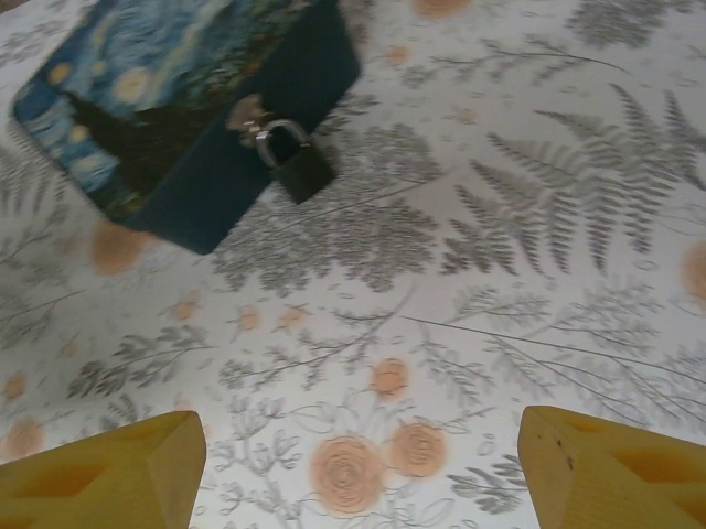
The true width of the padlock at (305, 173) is 0.030 m.
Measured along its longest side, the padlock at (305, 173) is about 0.050 m.
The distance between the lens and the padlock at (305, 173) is 0.255 m.
